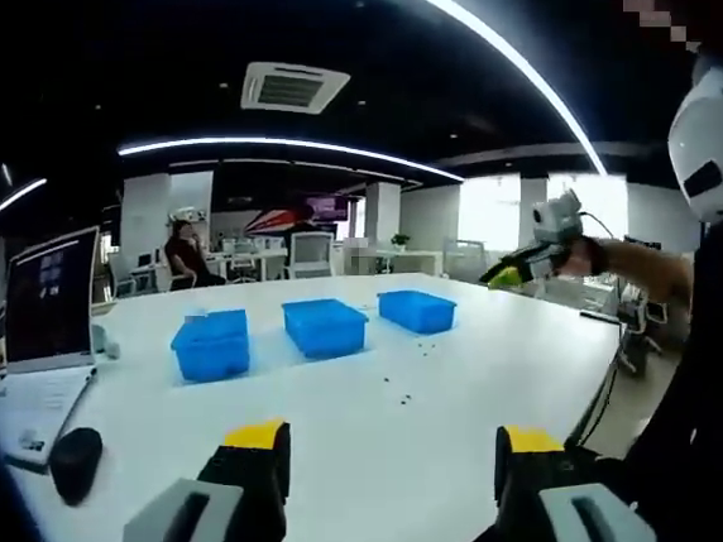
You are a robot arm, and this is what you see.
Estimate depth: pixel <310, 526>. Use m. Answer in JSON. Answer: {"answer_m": 0.117}
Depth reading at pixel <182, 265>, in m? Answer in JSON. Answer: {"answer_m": 2.264}
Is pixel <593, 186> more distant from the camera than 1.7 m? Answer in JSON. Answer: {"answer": true}
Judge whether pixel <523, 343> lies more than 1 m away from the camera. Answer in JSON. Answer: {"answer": false}
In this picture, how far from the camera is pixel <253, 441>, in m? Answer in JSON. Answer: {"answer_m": 0.081}
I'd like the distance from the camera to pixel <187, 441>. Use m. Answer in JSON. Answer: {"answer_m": 0.183}
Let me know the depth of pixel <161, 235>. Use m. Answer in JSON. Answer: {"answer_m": 3.121}
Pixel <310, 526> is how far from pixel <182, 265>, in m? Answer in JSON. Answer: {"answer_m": 2.798}
